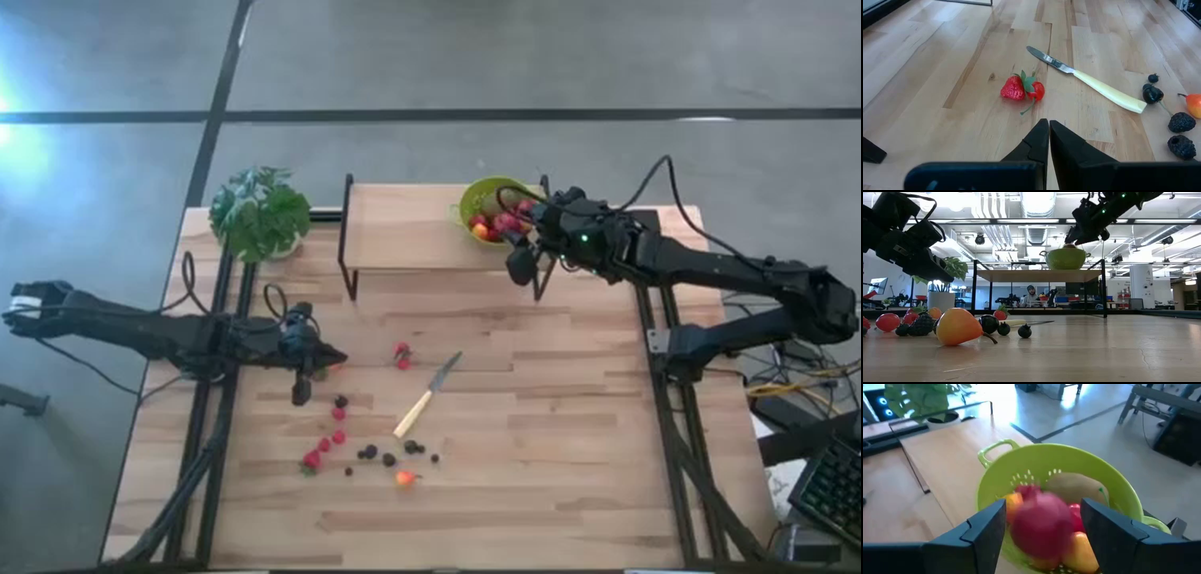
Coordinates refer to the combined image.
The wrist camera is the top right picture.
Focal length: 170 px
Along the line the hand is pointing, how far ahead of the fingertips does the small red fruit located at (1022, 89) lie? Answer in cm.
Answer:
Around 11.5 centimeters forward.
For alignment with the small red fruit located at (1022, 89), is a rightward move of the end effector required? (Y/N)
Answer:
N
